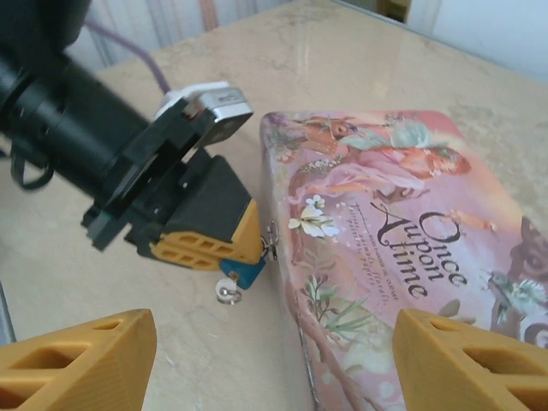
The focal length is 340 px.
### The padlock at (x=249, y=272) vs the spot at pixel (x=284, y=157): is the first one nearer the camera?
Yes

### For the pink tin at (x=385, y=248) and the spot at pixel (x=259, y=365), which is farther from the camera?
spot at pixel (x=259, y=365)

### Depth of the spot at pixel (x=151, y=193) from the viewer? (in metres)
0.179

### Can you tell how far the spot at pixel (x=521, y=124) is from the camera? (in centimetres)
43.4

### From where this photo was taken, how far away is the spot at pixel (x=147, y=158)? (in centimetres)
15.9

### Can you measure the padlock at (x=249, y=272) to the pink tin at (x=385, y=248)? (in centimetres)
9.0

